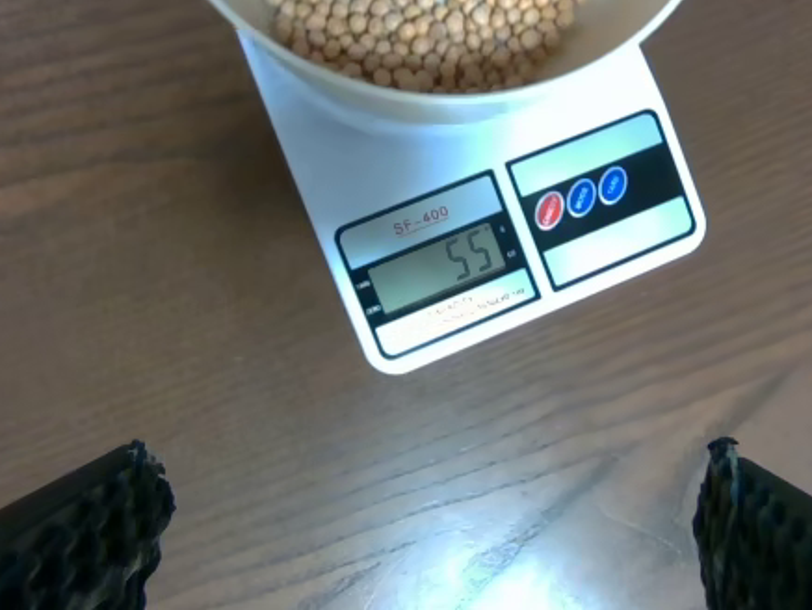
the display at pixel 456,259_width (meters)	0.019
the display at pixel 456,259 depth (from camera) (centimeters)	24.3
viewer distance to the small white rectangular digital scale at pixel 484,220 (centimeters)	24.5
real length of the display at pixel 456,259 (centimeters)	5.2
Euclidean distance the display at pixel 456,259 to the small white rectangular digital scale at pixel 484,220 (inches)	0.8
